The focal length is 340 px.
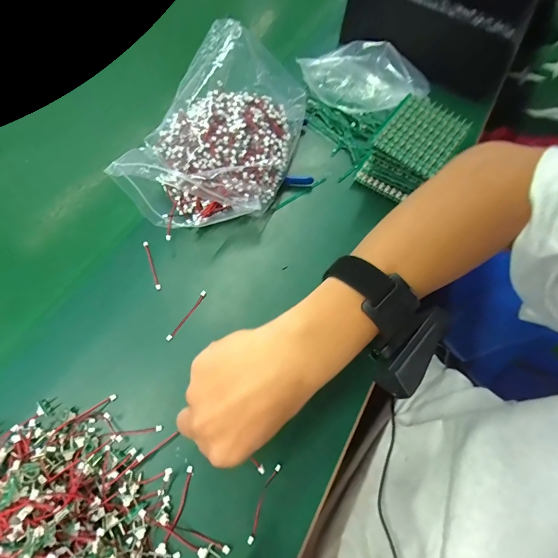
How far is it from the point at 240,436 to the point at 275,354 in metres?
0.055

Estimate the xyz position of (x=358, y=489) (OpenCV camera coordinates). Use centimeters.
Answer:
(9.1, 24.3, 39.5)

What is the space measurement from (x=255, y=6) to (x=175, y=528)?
167.6 cm

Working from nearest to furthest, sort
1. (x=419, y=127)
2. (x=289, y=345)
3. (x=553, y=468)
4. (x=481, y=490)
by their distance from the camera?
(x=289, y=345) → (x=553, y=468) → (x=481, y=490) → (x=419, y=127)

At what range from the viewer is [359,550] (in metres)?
0.371

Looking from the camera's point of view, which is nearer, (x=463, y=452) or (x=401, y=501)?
(x=463, y=452)

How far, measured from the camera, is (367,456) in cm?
40.5

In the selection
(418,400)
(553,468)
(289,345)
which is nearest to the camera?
(289,345)

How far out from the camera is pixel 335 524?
0.386m

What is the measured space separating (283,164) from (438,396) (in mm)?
363

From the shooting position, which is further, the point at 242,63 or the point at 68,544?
the point at 242,63

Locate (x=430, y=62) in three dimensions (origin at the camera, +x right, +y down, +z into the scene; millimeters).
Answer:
(226, -323, 511)

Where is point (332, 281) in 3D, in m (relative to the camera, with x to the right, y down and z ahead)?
(0.036, 0.002, 0.232)

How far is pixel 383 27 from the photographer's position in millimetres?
497

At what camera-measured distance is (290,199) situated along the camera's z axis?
0.409 metres

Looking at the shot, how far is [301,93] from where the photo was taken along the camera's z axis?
435mm

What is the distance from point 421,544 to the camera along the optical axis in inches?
13.65

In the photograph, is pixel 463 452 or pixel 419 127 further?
pixel 419 127

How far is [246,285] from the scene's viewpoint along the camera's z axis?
1.171ft

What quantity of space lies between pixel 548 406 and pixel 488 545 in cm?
12.9

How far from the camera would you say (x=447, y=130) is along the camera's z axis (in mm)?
371

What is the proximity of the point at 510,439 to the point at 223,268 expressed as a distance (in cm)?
30.5

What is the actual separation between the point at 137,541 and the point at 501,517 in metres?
0.292
